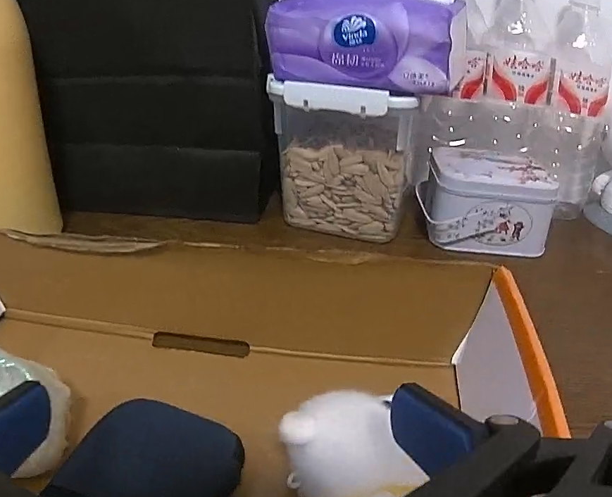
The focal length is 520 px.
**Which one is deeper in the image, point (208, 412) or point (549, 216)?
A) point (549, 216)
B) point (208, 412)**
A

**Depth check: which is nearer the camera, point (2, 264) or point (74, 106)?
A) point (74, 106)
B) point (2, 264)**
B

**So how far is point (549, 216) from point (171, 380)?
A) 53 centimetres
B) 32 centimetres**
B

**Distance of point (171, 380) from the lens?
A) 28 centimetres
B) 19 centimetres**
A

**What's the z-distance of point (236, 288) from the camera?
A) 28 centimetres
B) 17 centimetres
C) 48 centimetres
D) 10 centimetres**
A

